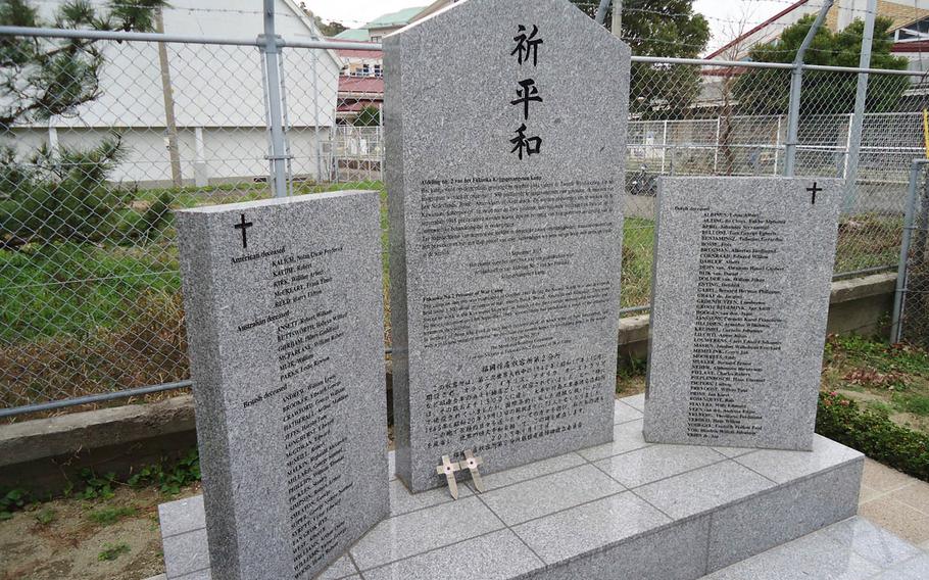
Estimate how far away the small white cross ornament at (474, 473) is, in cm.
326.6
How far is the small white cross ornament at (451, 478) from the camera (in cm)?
320.7
